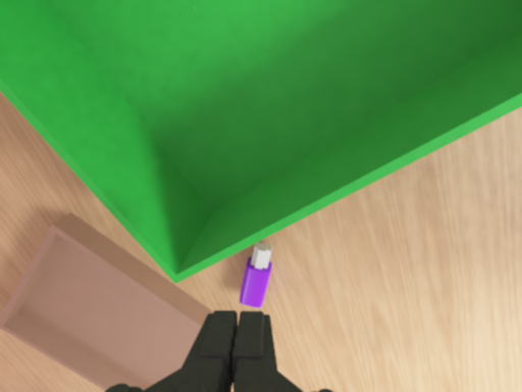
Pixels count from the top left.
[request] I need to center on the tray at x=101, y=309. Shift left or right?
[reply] Left.
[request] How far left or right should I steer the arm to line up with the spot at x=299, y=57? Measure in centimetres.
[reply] 2.4 cm to the right.
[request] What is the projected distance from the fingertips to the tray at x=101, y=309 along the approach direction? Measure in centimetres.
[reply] Approximately 13.9 cm.
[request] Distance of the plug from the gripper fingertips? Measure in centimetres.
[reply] Approximately 10.8 cm.
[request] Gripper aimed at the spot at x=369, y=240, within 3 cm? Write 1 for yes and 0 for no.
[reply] 0
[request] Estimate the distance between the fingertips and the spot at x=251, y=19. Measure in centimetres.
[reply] Approximately 14.3 cm.
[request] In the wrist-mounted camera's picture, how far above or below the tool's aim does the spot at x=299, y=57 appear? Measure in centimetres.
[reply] 10.1 cm up.
